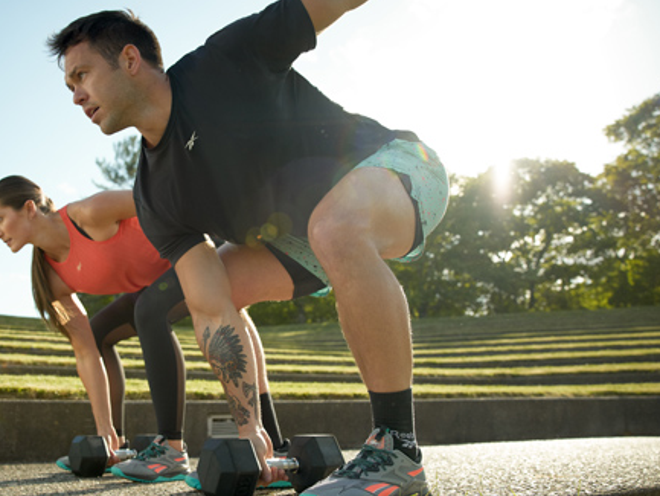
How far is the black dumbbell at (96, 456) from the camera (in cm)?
287.9
